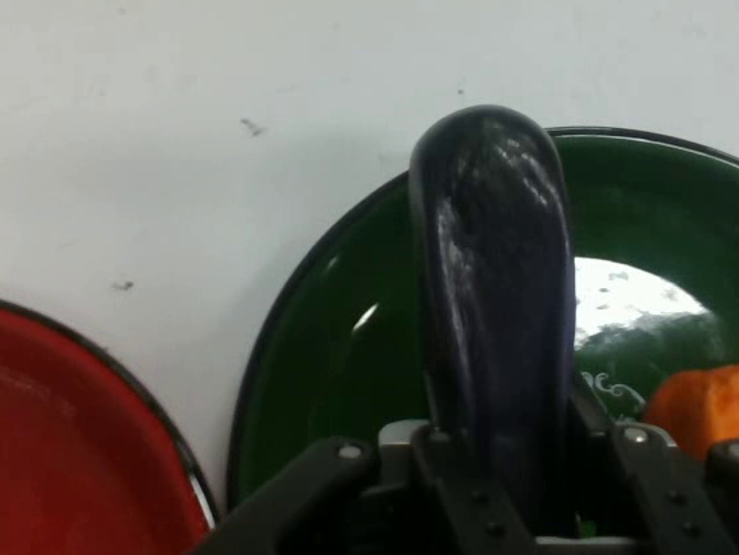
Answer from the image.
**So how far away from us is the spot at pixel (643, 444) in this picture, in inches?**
approximately 5.1 inches

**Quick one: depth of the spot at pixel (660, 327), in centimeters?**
approximately 28.1 centimeters

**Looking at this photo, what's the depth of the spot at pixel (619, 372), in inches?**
approximately 10.9 inches

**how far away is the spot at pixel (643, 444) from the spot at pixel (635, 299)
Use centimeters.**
approximately 16.3 centimeters

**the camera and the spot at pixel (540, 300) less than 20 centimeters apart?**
yes

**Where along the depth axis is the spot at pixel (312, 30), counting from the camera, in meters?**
approximately 0.337 meters

